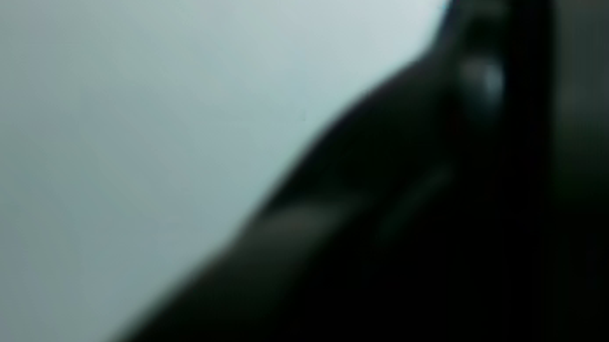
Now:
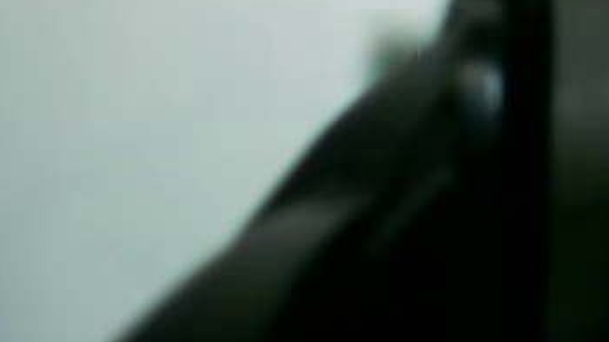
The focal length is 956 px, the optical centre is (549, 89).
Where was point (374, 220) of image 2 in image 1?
on the gripper
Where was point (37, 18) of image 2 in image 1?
out of view
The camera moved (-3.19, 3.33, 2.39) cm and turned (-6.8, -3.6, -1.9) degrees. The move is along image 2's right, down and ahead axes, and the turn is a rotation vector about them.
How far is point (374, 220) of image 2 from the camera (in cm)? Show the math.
Match in image 1: it moves with the camera, so can't triangulate
Depth by eye ≈ 8.2 cm
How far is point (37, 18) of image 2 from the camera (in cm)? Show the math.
Match in image 1: out of view, so can't triangulate
Depth by eye ≈ 13.2 cm
